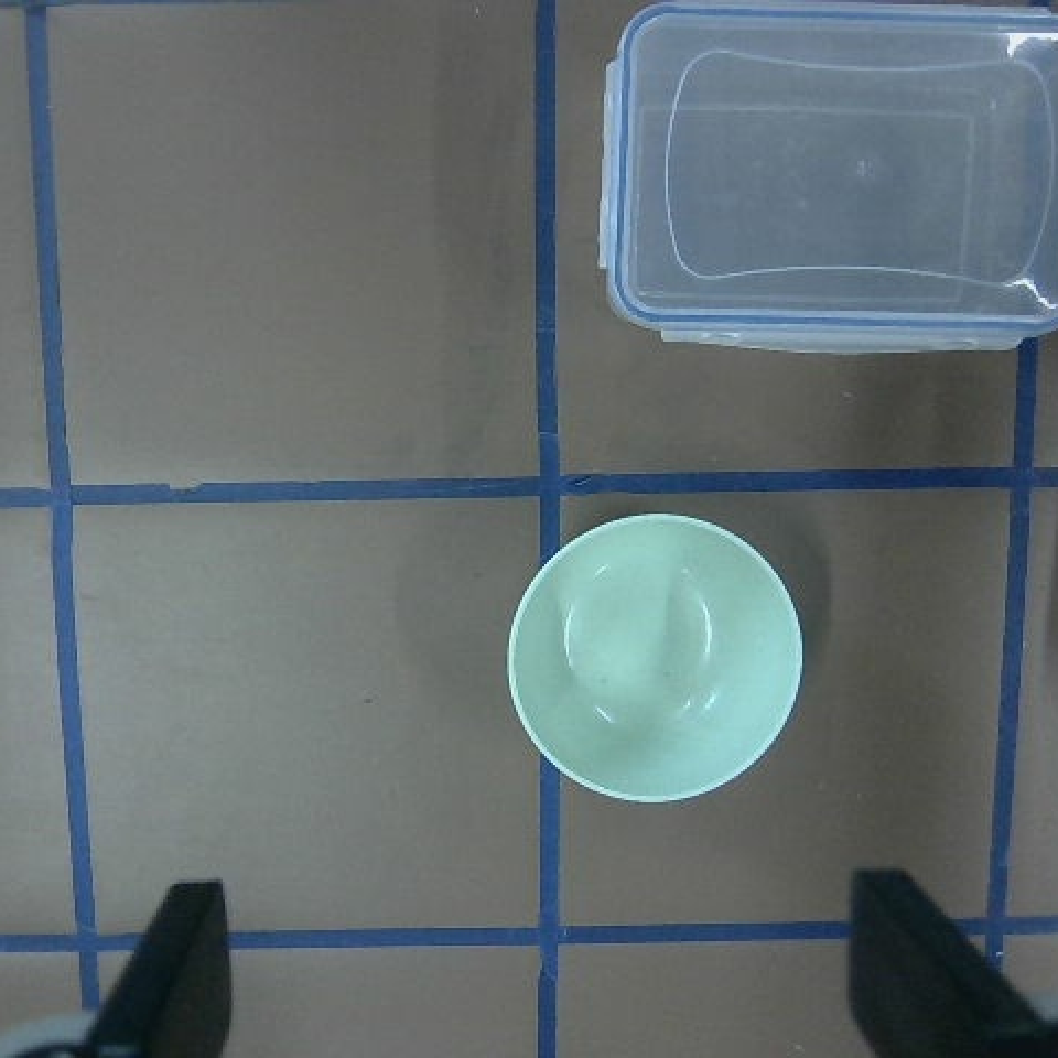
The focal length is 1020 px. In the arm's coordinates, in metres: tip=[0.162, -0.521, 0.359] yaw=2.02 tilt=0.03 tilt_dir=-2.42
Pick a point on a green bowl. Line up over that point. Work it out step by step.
Green bowl: at (655, 662)
Spot straight below the gripper: (489, 599)
Offset right in the picture: about 0.085 m
Offset up in the picture: about -0.033 m
Picture right, in the arm's axes = (cos(yaw), sin(yaw)) = (cos(2.02), sin(2.02)) = (-0.434, 0.901)
Picture up, in the arm's axes = (-sin(yaw), cos(yaw)) = (-0.901, -0.434)
Move = offset right * picture right + offset up * picture up = 0.085 * (-0.434, 0.901) + (-0.033) * (-0.901, -0.434) = (-0.007, 0.091) m
Goal = tip + move = (0.162, -0.521) + (-0.007, 0.091) = (0.155, -0.430) m
Length of the move = sqrt((-0.007)^2 + 0.091^2) = 0.091 m
Lined up before the move (within 0.02 m)? 0.091 >= 0.02, so no
